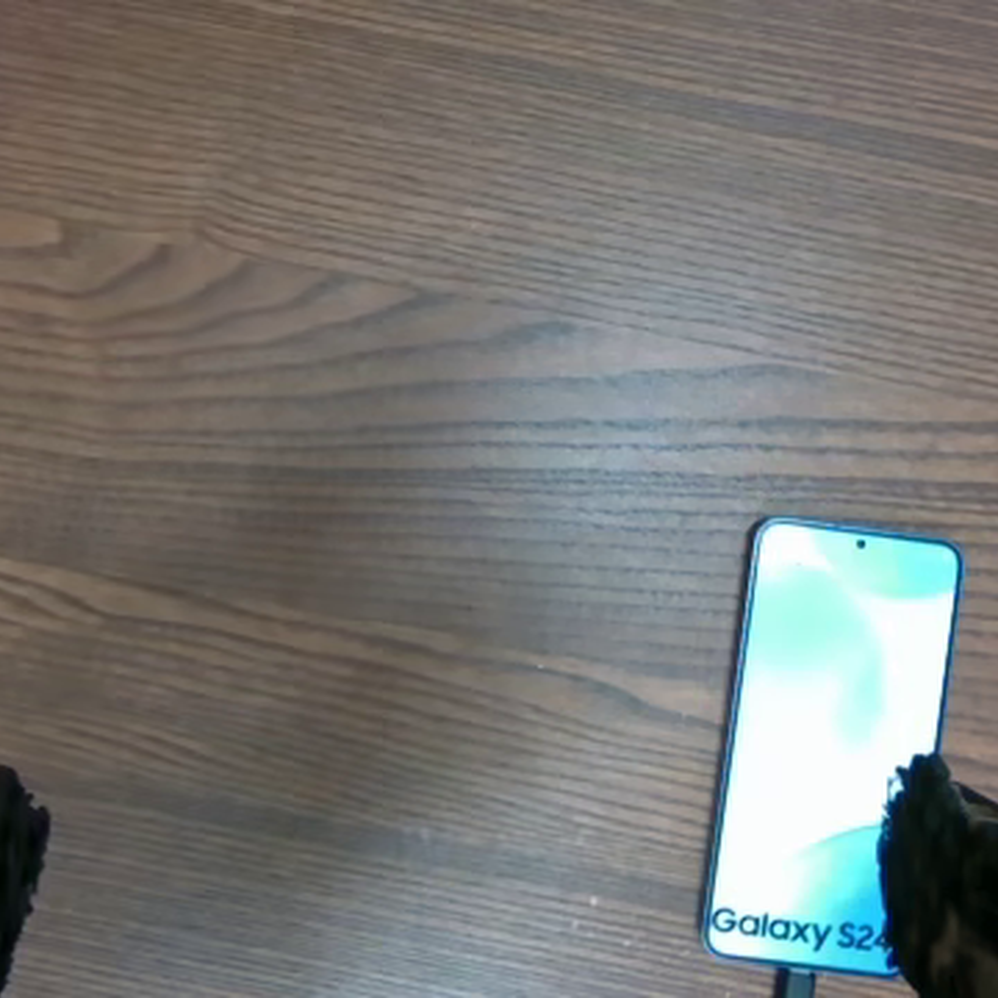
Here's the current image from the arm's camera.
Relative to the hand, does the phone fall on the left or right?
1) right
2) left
1) right
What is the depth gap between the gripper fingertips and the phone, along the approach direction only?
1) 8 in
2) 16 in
1) 8 in
